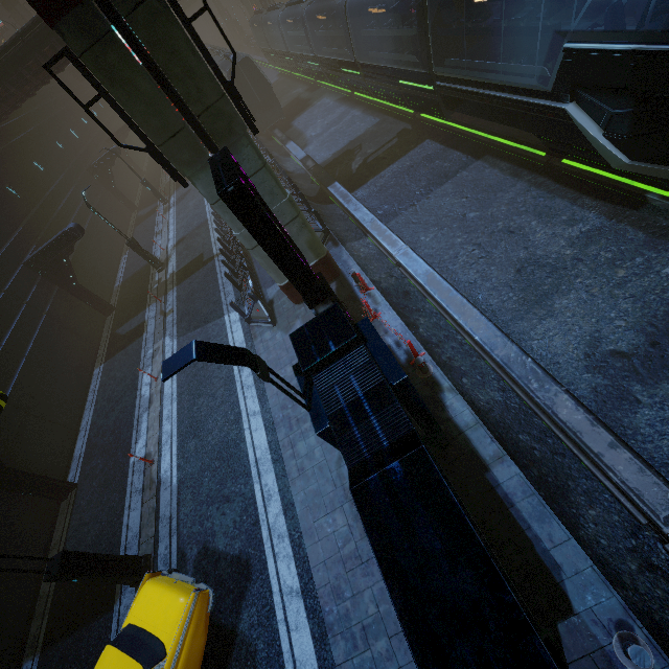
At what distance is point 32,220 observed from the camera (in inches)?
819

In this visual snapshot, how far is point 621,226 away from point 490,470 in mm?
8464

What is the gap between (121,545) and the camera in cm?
1045

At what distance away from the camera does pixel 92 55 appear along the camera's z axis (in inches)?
277

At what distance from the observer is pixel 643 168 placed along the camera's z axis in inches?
340

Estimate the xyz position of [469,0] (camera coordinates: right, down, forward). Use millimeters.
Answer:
(4237, -10452, 10469)

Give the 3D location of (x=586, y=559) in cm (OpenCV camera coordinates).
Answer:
(424, 378, 561)

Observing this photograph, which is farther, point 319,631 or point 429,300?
point 429,300

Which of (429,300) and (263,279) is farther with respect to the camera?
(263,279)

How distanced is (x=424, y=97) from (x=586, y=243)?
34.9ft

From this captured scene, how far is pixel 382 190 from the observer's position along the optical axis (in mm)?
16906

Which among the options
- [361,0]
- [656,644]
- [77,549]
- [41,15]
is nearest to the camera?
[656,644]

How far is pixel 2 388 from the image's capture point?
13.5 metres

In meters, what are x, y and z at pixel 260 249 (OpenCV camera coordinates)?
(-2.43, -2.81, 11.02)

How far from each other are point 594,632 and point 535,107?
12958 mm

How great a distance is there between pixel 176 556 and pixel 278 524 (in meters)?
3.41

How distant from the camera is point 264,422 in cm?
1052

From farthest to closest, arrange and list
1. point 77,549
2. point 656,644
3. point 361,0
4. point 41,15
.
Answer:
point 361,0 > point 77,549 > point 41,15 > point 656,644

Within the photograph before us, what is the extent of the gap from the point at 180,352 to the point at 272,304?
9.67m

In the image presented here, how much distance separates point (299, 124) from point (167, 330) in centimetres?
2206

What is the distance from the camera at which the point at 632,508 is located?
6332 millimetres

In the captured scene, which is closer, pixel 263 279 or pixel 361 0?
pixel 263 279

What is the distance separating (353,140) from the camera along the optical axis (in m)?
21.8
